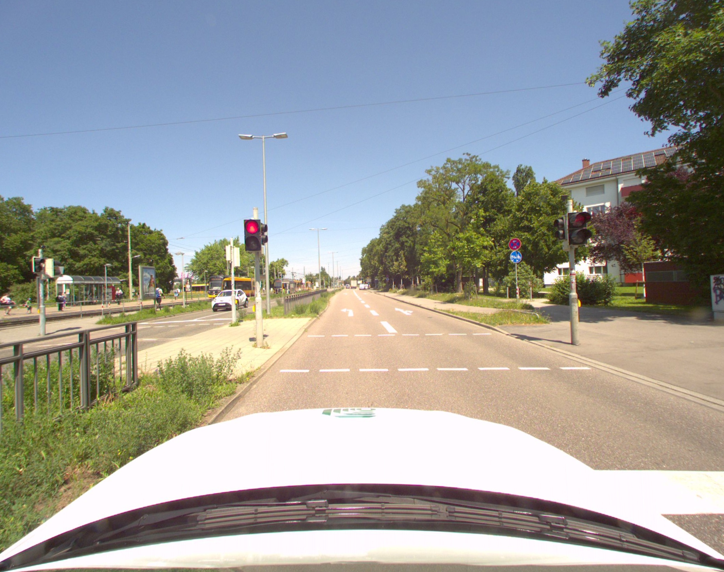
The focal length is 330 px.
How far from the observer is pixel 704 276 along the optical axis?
38.6ft

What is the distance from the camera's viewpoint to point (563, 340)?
8415mm

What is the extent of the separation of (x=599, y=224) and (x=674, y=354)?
30036mm

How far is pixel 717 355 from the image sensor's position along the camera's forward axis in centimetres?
638

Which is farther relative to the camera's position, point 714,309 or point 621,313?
point 621,313

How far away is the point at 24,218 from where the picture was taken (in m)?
61.4

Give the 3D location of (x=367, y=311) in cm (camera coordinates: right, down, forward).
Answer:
(26, 144, 1870)

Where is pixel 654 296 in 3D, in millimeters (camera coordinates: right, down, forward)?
(15642, 546, 18583)

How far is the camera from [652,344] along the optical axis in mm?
7343

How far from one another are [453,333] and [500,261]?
24400mm

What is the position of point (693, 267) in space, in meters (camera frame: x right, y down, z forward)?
(11.63, -0.64, 12.27)

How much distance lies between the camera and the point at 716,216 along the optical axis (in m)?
11.4

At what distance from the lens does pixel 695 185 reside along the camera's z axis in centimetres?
1229

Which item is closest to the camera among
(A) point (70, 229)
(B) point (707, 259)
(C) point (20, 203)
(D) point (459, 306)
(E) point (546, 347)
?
(E) point (546, 347)

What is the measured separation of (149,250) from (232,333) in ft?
212

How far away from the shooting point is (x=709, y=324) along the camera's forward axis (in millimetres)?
9705

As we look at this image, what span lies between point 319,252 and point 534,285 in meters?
24.6

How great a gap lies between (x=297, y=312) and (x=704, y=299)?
50.0 ft

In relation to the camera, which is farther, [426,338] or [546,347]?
[426,338]

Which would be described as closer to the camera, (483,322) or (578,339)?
(578,339)

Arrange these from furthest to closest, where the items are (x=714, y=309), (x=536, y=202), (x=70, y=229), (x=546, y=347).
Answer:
(x=70, y=229)
(x=536, y=202)
(x=714, y=309)
(x=546, y=347)

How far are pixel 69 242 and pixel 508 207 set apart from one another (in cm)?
6058

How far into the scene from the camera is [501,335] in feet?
31.4
